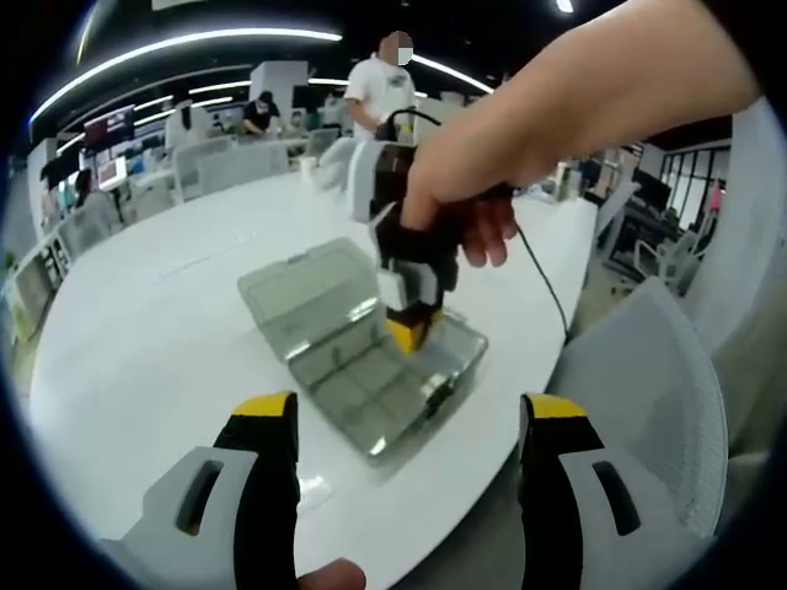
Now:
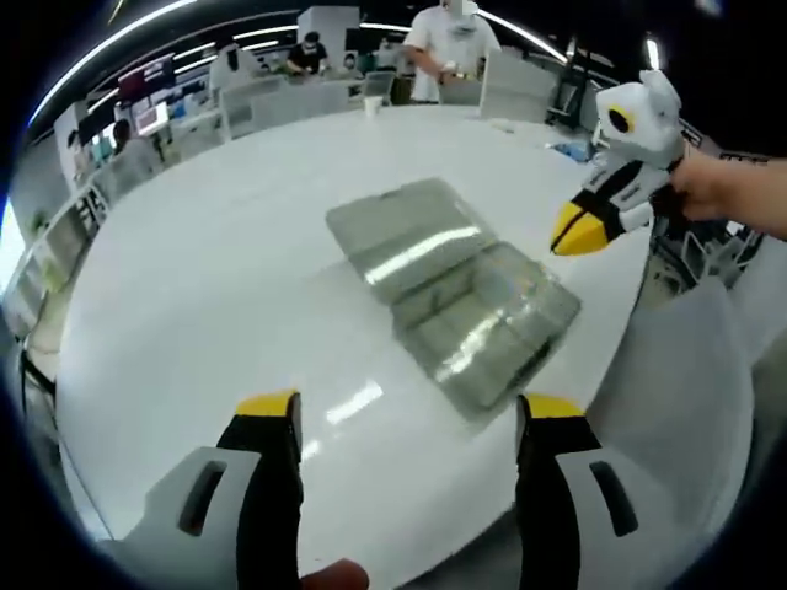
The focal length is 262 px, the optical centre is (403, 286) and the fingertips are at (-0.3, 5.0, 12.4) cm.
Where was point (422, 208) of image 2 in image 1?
[327, 268]
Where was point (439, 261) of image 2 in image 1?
[339, 317]
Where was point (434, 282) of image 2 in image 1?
[330, 338]
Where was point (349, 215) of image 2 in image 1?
[259, 281]
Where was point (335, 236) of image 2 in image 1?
[245, 302]
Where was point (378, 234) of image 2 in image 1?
[283, 297]
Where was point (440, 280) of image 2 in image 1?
[337, 336]
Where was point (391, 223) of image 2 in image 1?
[296, 285]
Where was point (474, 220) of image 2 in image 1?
[377, 274]
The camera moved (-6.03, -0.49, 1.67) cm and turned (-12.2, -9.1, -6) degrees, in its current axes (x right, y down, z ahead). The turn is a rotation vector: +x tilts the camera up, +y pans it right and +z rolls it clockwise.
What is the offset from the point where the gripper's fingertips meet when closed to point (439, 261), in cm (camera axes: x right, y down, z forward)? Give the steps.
Match in image 1: (339, 317)
Lens distortion: small
Without the rotation = (339, 317) rotated by (12.2, 9.1, 6) degrees = (382, 256)
Parallax in x = 382 - 439 = -57 px
Pixels from centre = 382 - 403 = -21 px
Depth = (focal length * move right - pixels from centre * move ahead) / parallax = (262 * (-6.03) - (-21) * 1.67) / (-57) = (-1579.86 - (-35.07)) / (-57) = -1544.79 / (-57) = 27.1 cm
Right of the camera = (x - centre x) * depth / focal length = (439 - 403) * 27.1 / 262 = 3.7 cm
Down from the camera = (y - centre y) * depth / focal length = (261 - 286) * 27.1 / 262 = -2.6 cm
Offset = (right, down, depth) - fingertips = (3.7, -2.6, 27.1) - (-0.3, 5.0, 12.4) = (4.0, -7.6, 14.7) cm
Is that point where the fingertips would close? no
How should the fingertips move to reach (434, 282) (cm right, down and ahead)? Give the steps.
Match in image 1: (330, 338)
Lens distortion: small
Without the rotation = (330, 338) rotated by (12.2, 9.1, 6) degrees = (372, 275)
Parallax in x = 372 - 434 = -62 px
Pixels from centre = 372 - 403 = -31 px
Depth = (focal length * move right - pixels from centre * move ahead) / parallax = (262 * (-6.03) - (-31) * 1.67) / (-62) = (-1579.86 - (-51.77)) / (-62) = -1528.09 / (-62) = 24.6 cm
Right of the camera = (x - centre x) * depth / focal length = (434 - 403) * 24.6 / 262 = 2.9 cm
Down from the camera = (y - centre y) * depth / focal length = (282 - 286) * 24.6 / 262 = -0.4 cm
Offset = (right, down, depth) - fingertips = (2.9, -0.4, 24.6) - (-0.3, 5.0, 12.4) = (3.2, -5.4, 12.2) cm
Is that point where the fingertips would close? no
